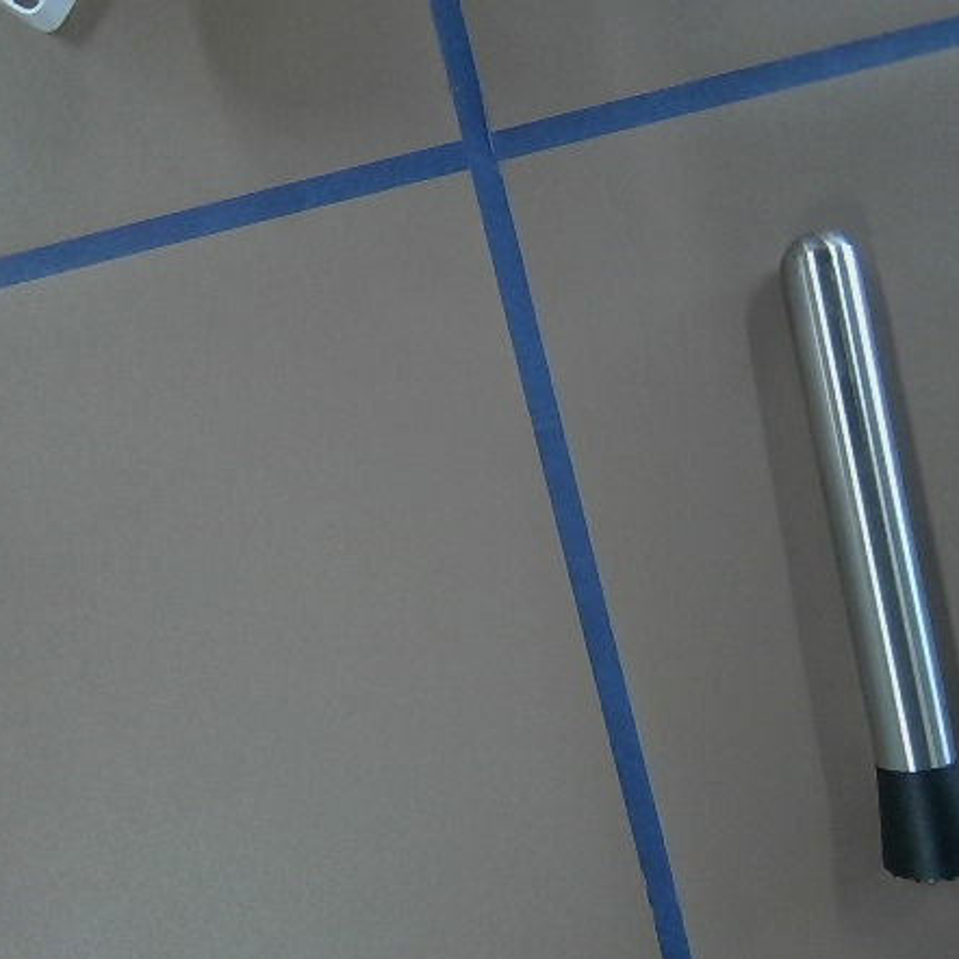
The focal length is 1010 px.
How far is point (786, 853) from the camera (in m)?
0.346
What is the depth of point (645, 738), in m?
0.344
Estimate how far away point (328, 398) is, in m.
0.339
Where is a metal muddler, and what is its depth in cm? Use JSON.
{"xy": [934, 840], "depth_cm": 32.5}
